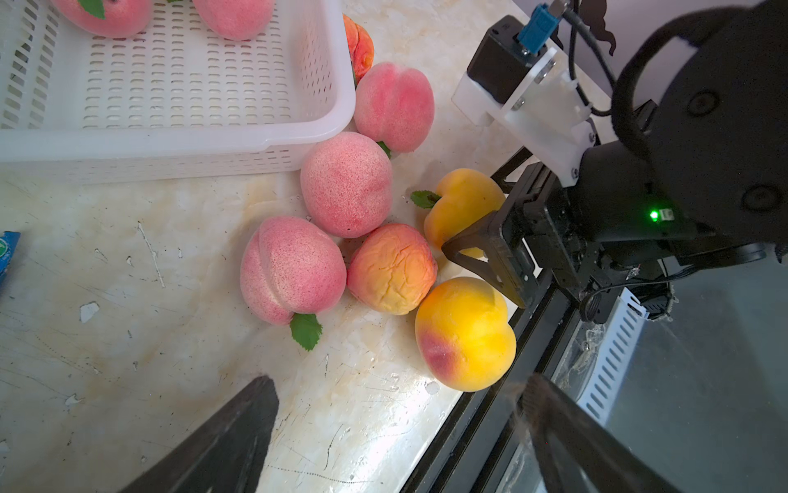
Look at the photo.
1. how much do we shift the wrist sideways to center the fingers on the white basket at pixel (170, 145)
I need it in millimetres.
About 125 millimetres to the left.
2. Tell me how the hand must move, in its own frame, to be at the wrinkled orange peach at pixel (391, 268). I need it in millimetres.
Go 4 millimetres to the left, 24 millimetres down and 111 millimetres forward.
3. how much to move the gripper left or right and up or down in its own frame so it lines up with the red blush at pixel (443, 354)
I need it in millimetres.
In gripper coordinates, pointing the fingers straight at the red blush at pixel (443, 354) calls for a shift of 35 millimetres to the right and 76 millimetres down.
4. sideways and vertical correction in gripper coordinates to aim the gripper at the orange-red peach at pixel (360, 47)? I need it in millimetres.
The alignment correction needed for the orange-red peach at pixel (360, 47) in the gripper's frame is 36 millimetres to the left and 123 millimetres up.
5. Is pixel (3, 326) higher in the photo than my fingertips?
Yes.
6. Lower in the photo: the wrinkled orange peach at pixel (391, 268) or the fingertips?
The fingertips are lower in the photo.
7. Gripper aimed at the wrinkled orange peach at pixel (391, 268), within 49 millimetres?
yes
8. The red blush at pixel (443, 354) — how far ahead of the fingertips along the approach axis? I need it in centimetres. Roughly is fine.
About 8 centimetres along the axis.
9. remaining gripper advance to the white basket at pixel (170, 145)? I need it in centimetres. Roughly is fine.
About 10 centimetres.
